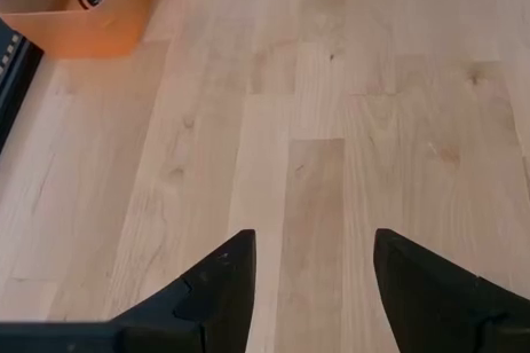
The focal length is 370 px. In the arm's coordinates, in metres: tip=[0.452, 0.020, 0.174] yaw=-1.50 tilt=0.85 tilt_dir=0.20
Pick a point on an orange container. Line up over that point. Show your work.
Orange container: at (74, 33)
Going straight down, the gripper lands at: (329, 329)
Gap right in the picture: about -0.239 m
Gap up in the picture: about 0.279 m
Picture right, in the arm's axes = (cos(yaw), sin(yaw)) = (cos(-1.50), sin(-1.50)) = (0.071, -0.997)
Picture up, in the arm's axes = (-sin(yaw), cos(yaw)) = (0.997, 0.071)
Move = gap right * picture right + gap up * picture up = -0.239 * (0.071, -0.997) + 0.279 * (0.997, 0.071) = (0.261, 0.258) m
Goal = tip + move = (0.452, 0.020) + (0.261, 0.258) = (0.713, 0.278) m
Length of the move = sqrt(0.261^2 + 0.258^2) = 0.367 m
Lined up to begin with (within 0.02 m)? 0.367 >= 0.02, so no
